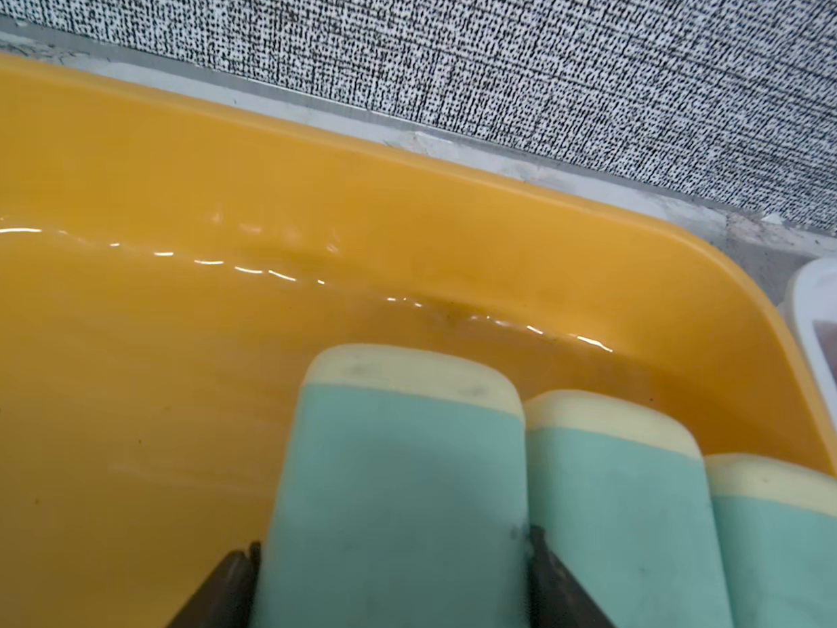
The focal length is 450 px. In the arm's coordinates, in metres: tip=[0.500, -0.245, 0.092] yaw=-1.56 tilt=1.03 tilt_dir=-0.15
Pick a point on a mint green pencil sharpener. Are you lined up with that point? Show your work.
Mint green pencil sharpener: pixel (393, 504)
Going straight down, the gripper lands at: (383, 570)
Offset right in the image ≈ -0.002 m
Offset up in the image ≈ 0.009 m
Image right, in the arm's axes = (cos(yaw), sin(yaw)) = (cos(-1.56), sin(-1.56)) = (0.011, -1.000)
Image up, in the arm's axes = (-sin(yaw), cos(yaw)) = (1.000, 0.011)
Move = offset right × image right + offset up × image up = -0.002 × (0.011, -1.000) + 0.009 × (1.000, 0.011) = (0.009, 0.002) m
Goal = tip + move = (0.500, -0.245) + (0.009, 0.002) = (0.509, -0.243) m
Distance to move = √(0.009² + 0.002²) = 0.009 m
Lined up (within 0.02 m)? 0.009 < 0.02, so yes
